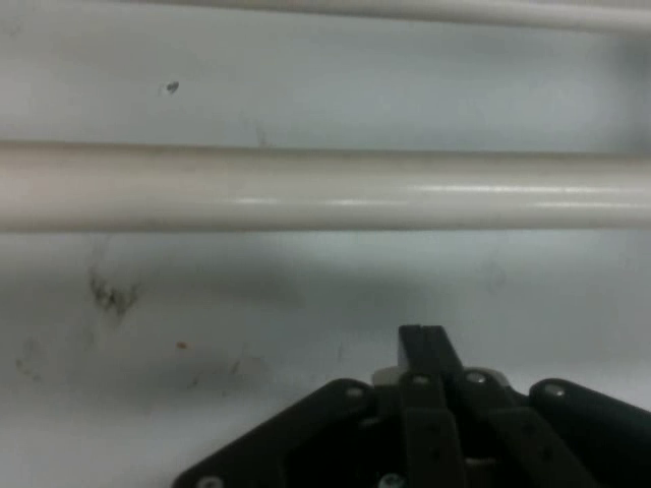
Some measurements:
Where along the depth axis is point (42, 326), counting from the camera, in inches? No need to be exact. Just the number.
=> 10
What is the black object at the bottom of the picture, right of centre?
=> It is a robotic gripper.
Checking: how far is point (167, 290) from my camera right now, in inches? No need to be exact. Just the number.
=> 10
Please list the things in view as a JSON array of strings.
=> ["cream horizontal bars", "pale surface with dark marks", "black gripper"]
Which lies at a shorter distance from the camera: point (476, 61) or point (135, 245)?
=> point (135, 245)
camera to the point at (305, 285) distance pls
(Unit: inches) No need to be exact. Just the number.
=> 11
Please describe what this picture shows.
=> The picture shows a black robotic gripper in front of a pale, marked surface, with two cream-coloured horizontal bars running across the view.
